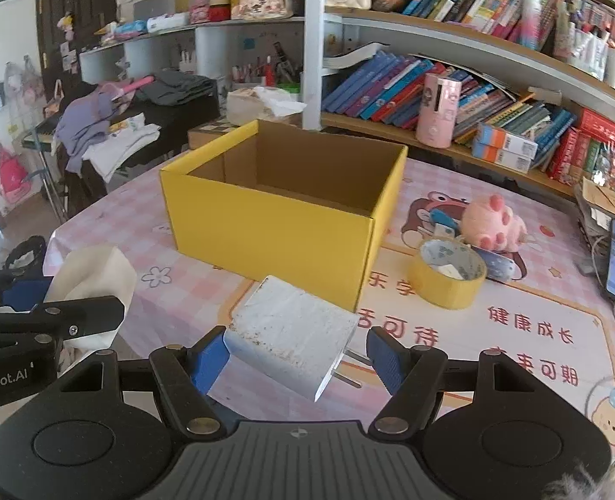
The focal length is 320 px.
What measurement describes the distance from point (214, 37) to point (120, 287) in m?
1.006

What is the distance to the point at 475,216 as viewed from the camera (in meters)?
0.402

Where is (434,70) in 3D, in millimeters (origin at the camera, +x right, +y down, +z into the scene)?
(303, -425, 632)

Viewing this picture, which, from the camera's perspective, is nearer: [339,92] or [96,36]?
[339,92]

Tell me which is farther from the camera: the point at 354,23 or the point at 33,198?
the point at 33,198

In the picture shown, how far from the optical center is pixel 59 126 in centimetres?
69.7

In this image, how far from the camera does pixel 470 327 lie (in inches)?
12.51

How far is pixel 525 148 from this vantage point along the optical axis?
0.579 meters

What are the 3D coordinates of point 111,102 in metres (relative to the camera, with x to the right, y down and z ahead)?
(-0.595, -0.458, 0.774)

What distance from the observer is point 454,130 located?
0.681 metres

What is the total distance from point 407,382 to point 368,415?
0.695ft

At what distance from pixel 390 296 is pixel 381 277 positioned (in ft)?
0.106

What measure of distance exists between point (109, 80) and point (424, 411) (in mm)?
1608

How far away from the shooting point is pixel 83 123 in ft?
2.307

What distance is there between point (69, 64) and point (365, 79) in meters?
1.976

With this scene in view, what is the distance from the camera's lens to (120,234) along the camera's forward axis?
420 mm

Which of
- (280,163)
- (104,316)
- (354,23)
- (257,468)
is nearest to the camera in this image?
(257,468)

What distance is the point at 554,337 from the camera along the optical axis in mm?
301

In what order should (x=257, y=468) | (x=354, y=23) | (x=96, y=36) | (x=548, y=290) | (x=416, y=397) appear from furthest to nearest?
1. (x=96, y=36)
2. (x=354, y=23)
3. (x=548, y=290)
4. (x=416, y=397)
5. (x=257, y=468)

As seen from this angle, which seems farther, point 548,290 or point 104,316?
point 548,290

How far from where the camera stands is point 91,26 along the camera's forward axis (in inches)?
45.43

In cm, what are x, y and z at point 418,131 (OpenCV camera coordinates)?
(25.7, -27.3, 67.3)

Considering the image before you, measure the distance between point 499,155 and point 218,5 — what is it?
2.788ft
